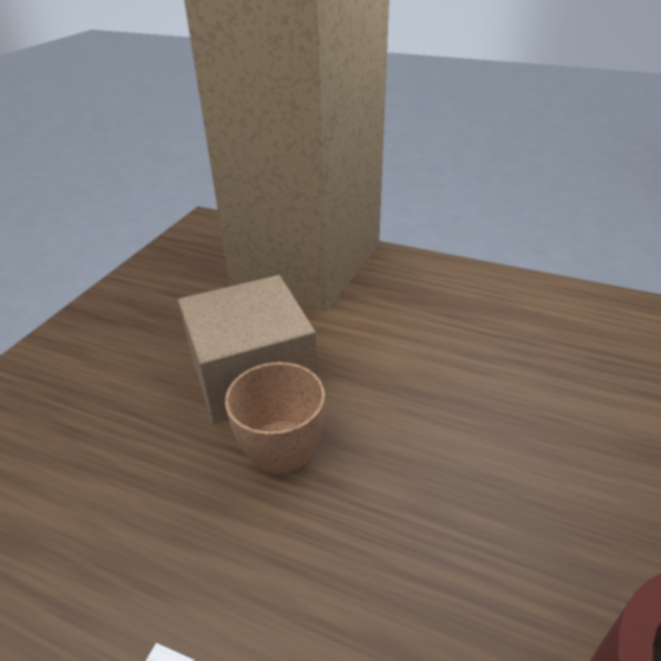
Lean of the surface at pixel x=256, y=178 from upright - 0°
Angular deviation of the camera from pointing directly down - 51°
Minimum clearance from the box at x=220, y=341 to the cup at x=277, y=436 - 0.6cm
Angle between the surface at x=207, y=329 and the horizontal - 0°
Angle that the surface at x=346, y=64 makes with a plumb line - 0°
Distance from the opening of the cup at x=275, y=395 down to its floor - 4.2cm
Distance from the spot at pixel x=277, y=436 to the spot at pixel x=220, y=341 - 7.6cm
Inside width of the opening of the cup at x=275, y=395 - 5.2cm
